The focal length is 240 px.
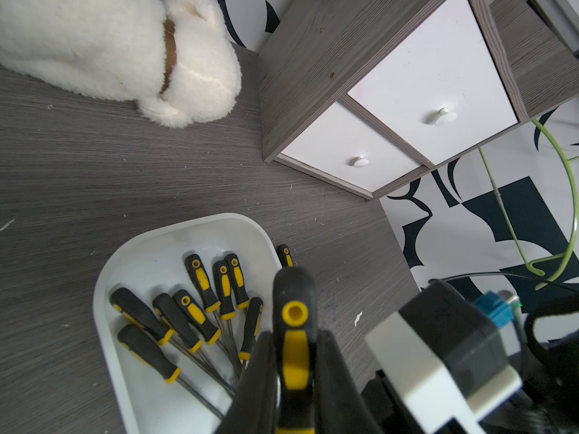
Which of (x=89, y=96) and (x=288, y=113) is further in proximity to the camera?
(x=288, y=113)

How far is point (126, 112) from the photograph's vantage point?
291 millimetres

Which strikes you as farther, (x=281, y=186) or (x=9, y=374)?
(x=281, y=186)

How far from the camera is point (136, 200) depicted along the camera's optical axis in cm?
26.5

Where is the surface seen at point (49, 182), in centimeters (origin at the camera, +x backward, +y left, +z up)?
(-22.2, 21.9, 3.0)

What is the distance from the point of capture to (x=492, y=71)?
12.04 inches

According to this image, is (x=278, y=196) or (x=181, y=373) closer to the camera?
(x=181, y=373)

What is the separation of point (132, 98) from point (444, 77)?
0.382 m

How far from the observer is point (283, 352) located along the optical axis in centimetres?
7.6

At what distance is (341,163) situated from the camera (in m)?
0.472

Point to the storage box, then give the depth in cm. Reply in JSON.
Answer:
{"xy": [163, 259], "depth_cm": 25.2}

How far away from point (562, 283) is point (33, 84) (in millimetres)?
901

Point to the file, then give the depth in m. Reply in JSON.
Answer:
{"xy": [295, 338], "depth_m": 0.077}

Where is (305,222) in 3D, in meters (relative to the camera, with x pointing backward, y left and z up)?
(-0.438, -0.030, -0.009)

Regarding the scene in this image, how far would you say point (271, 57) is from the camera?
0.480 m

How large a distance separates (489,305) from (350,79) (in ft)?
0.889

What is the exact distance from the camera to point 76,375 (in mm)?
193

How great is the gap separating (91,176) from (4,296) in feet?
0.369

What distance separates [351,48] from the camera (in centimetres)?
30.0
